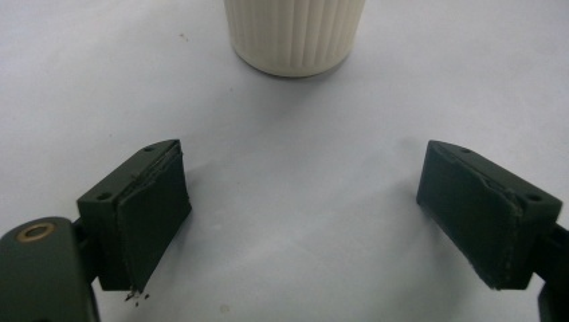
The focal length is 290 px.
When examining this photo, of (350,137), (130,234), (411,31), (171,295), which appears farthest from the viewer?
(411,31)

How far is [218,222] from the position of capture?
3.91 inches

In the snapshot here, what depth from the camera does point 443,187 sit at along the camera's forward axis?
3.06 inches

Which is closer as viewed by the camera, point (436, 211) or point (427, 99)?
point (436, 211)

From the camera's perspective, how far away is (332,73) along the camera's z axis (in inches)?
4.96

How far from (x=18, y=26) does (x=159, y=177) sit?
0.414 ft

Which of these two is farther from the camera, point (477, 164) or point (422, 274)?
point (422, 274)

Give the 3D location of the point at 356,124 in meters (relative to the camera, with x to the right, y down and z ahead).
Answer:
(0.028, -0.015, 0.116)

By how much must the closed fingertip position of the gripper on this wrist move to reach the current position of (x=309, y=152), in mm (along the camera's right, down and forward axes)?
(-1, -5, -1)

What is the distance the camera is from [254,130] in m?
0.114

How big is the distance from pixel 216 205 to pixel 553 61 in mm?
160

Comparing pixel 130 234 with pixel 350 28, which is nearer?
pixel 130 234

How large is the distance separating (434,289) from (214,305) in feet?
0.227

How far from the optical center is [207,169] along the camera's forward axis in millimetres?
107

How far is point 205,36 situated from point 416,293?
13.2cm

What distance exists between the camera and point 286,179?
10.6 centimetres

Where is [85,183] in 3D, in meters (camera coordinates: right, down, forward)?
(-0.072, 0.008, 0.104)

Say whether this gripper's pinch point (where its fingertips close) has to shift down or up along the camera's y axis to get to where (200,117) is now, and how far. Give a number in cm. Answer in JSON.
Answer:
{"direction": "up", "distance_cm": 1.9}

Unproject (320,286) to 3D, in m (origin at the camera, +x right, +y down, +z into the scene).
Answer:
(0.011, 0.040, 0.092)

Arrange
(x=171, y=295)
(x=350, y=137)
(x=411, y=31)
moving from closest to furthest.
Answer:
(x=171, y=295), (x=350, y=137), (x=411, y=31)

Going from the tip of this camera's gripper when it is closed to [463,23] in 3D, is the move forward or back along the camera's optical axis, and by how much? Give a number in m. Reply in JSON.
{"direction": "forward", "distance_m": 0.028}

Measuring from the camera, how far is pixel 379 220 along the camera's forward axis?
0.329 feet

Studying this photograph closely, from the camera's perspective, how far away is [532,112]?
0.120 meters

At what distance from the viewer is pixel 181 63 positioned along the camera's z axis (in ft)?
0.414

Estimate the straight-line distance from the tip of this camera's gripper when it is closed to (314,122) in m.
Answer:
0.018

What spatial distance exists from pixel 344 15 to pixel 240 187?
7.2 cm
